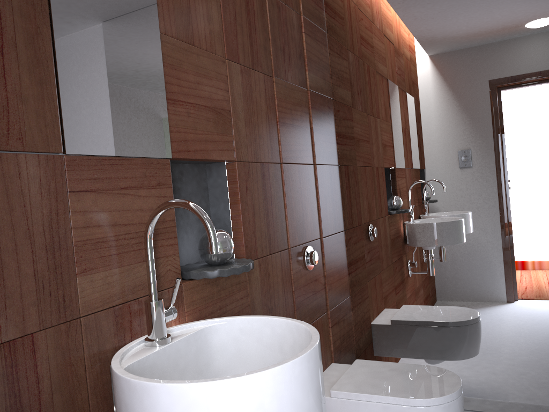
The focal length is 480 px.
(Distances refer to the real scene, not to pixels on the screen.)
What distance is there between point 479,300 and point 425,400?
655mm

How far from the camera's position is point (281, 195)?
1.74 metres

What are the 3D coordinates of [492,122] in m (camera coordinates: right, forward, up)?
(0.91, 1.98, 0.35)

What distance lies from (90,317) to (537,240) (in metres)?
1.75

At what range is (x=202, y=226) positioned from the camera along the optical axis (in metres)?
1.50

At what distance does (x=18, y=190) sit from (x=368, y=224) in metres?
1.68

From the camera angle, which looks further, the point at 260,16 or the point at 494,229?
the point at 494,229

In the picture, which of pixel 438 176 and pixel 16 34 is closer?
pixel 16 34

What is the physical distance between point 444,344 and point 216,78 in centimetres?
154

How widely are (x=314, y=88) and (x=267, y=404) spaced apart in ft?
5.10

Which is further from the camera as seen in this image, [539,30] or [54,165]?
[539,30]

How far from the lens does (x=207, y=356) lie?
114cm

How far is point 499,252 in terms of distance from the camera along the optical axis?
200cm

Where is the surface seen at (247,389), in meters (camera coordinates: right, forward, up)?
(-0.04, 0.77, -0.30)

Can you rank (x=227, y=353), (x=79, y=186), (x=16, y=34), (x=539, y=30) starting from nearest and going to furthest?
(x=16, y=34)
(x=79, y=186)
(x=227, y=353)
(x=539, y=30)

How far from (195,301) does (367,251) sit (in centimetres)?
120

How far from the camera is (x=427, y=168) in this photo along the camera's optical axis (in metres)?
2.11

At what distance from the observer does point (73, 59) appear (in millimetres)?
948

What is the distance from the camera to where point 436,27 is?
81.2 inches

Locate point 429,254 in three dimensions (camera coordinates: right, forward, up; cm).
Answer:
(70, 213, -22)

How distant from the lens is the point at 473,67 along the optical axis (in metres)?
2.00

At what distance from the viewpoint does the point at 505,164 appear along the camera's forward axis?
197 centimetres

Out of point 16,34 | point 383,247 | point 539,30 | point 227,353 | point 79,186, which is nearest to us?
point 16,34
